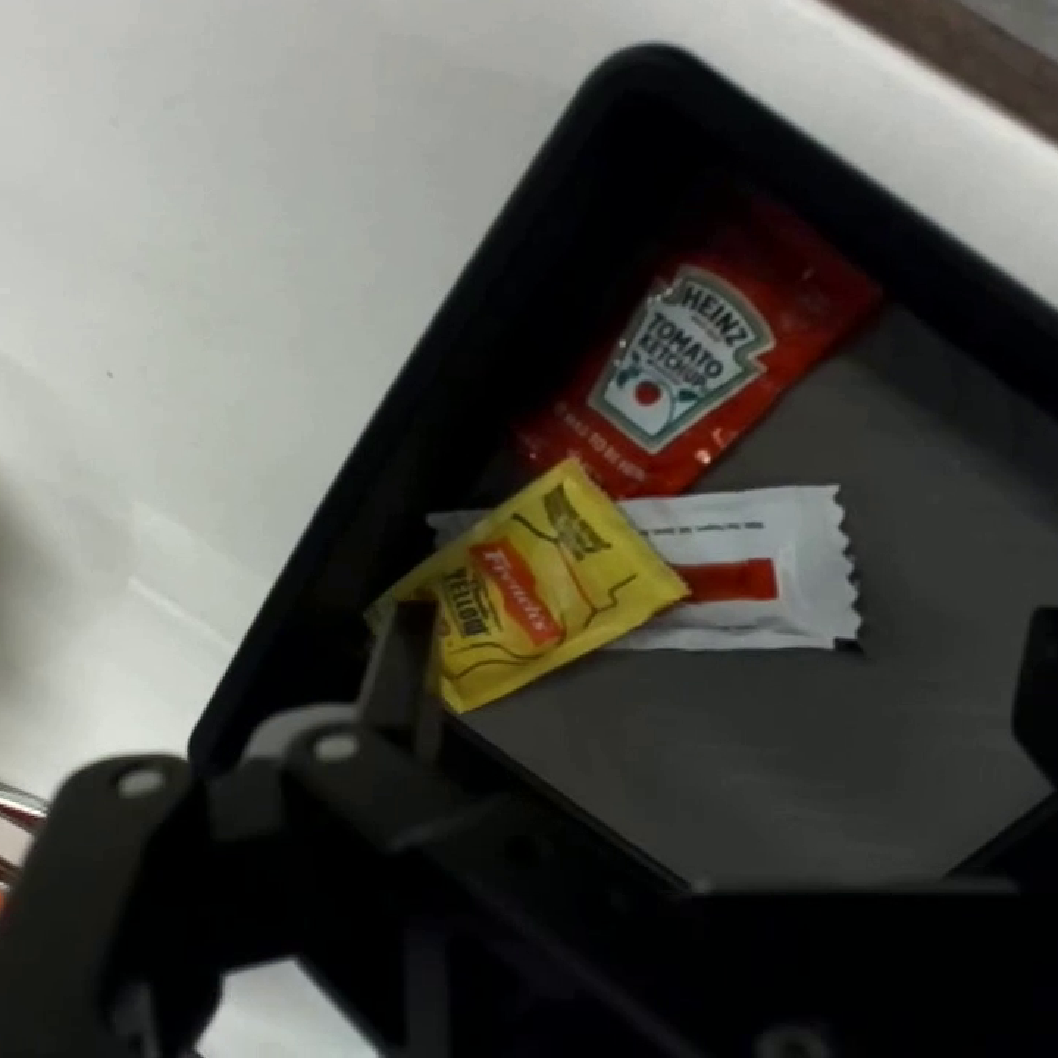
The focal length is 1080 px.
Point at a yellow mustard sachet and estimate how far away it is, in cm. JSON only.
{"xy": [551, 578], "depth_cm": 22.3}
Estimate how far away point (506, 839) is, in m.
0.093
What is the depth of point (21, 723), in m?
0.315
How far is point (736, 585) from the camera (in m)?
0.219
